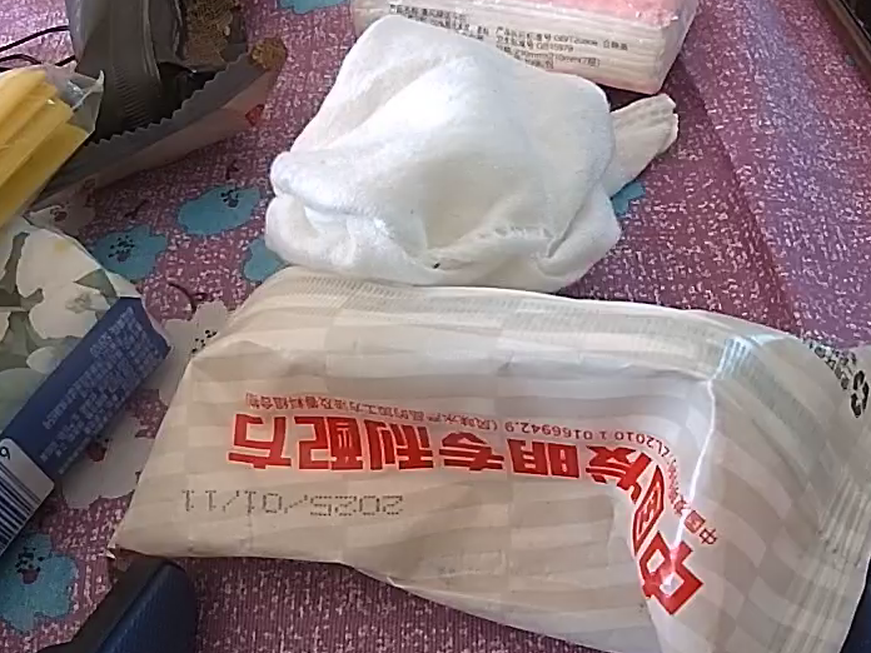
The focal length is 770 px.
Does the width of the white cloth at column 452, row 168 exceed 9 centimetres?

no

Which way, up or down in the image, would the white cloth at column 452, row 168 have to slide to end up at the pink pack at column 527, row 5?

up

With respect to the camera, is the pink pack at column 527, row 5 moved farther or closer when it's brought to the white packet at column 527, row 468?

closer

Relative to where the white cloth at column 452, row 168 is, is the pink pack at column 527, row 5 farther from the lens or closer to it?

farther

